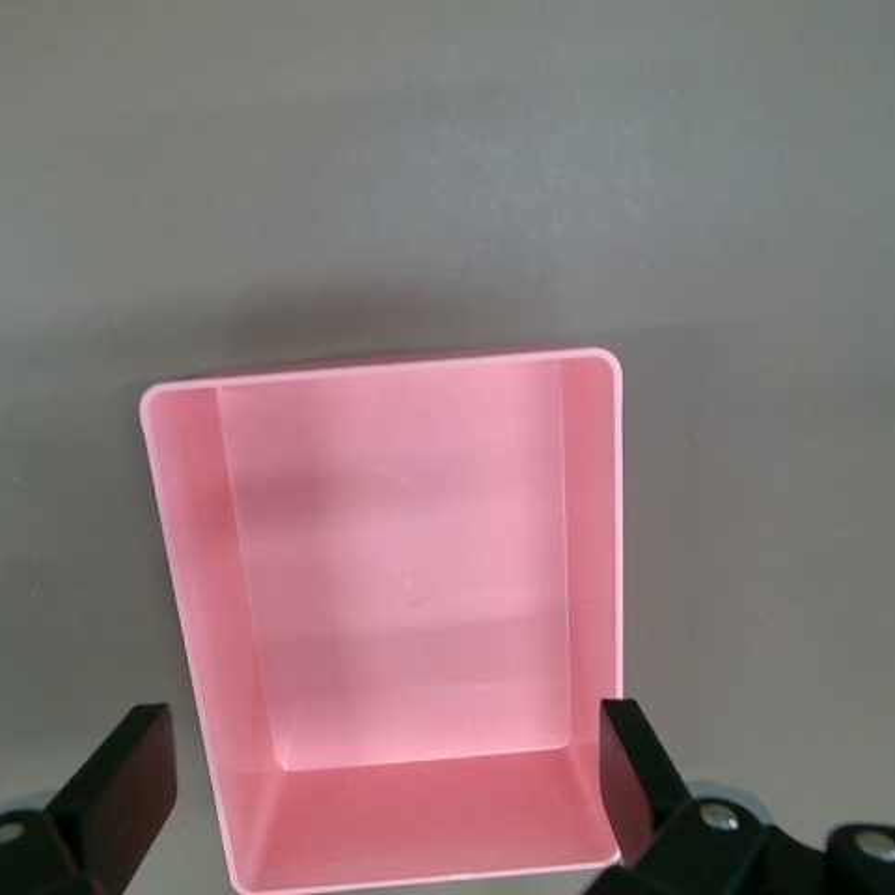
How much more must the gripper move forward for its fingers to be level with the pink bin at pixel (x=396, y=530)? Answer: I'd say 13 inches.
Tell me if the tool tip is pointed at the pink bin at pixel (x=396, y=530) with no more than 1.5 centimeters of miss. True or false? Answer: false
